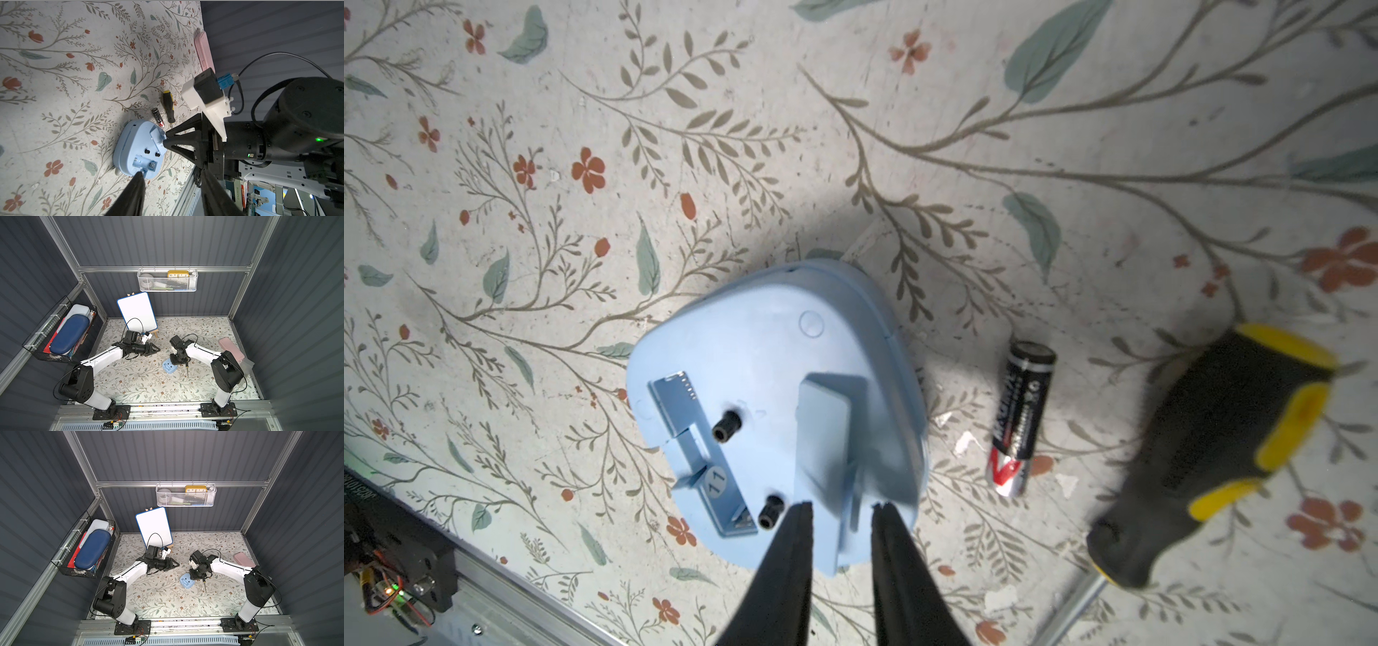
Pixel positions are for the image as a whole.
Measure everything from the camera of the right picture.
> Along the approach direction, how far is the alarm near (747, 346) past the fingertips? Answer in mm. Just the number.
26
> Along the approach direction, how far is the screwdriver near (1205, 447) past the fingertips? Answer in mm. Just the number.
8
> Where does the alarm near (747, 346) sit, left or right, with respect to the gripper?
left
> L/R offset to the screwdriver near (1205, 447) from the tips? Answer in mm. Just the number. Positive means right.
92
